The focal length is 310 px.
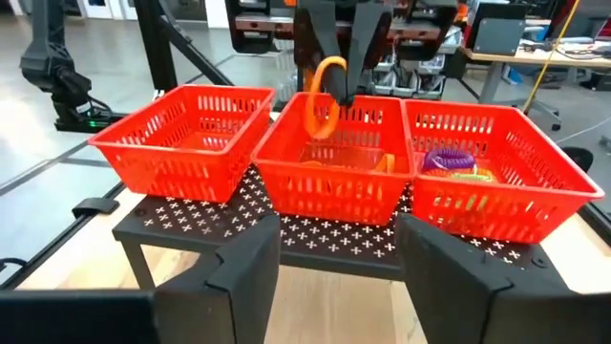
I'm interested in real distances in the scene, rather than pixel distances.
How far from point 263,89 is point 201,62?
29.6cm

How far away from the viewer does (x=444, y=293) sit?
2.91 inches

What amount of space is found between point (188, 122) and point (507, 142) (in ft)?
1.106

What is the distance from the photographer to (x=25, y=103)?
287.9 centimetres

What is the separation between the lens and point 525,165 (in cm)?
26.2

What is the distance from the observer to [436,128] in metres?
0.324

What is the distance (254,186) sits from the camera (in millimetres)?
282

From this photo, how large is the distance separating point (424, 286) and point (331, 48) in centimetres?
19.1

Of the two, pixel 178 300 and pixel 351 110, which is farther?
pixel 351 110

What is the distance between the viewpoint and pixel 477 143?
12.65 inches

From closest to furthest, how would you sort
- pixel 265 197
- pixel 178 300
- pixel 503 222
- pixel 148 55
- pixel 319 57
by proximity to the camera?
pixel 178 300 < pixel 503 222 < pixel 319 57 < pixel 265 197 < pixel 148 55

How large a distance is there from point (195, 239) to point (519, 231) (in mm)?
234

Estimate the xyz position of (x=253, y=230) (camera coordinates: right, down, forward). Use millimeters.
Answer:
(-16, 17, 89)

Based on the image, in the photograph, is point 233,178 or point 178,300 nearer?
point 178,300

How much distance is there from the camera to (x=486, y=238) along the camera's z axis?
0.746ft

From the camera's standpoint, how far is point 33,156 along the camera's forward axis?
2.118 m

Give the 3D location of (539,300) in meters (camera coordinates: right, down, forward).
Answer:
(0.037, 0.020, 0.048)
